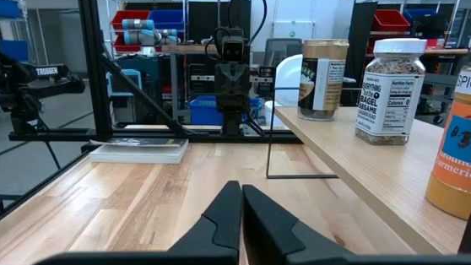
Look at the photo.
If the image is turned a quarter turn counterclockwise, does the white lid end up higher or lower than the tan-lidded jar at (324, 51)?
a) lower
b) higher
b)

Which way should the camera pan to bring the white lid to the middle of the frame: right or left?
a) left
b) right
b)

Should a centred tool travel away from or towards the left side of the frame to grab the white-lidded jar at (393, 78)?
a) towards
b) away from
b)

